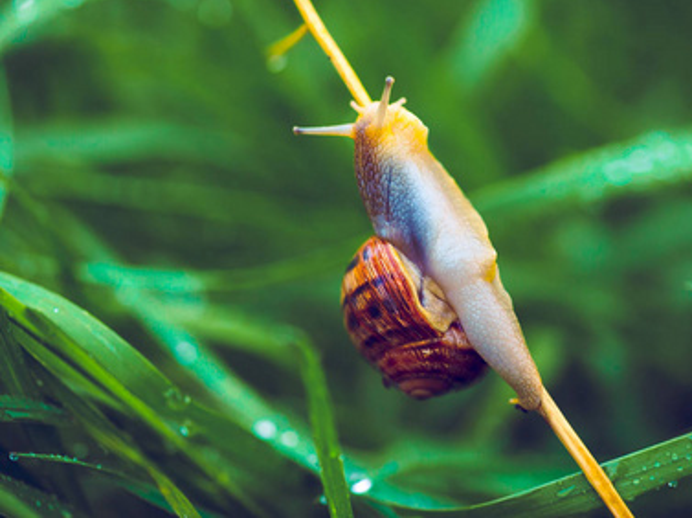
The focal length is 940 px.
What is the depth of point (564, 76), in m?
0.197
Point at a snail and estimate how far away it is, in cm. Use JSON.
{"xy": [435, 232], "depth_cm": 13.5}
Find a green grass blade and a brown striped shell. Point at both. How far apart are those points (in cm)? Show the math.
Green grass blade: at (632, 169), depth ≈ 15.9 cm
Brown striped shell: at (404, 324), depth ≈ 12.6 cm
Gap across the image ≈ 4.5 cm
Depth gap = 15.9 - 12.6 = 3.3 cm
Distance = sqrt(gap across the image^2 + depth gap^2) = sqrt(4.5^2 + 3.3^2) = 5.6 cm
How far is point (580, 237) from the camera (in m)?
0.194
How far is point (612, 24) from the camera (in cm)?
20.9
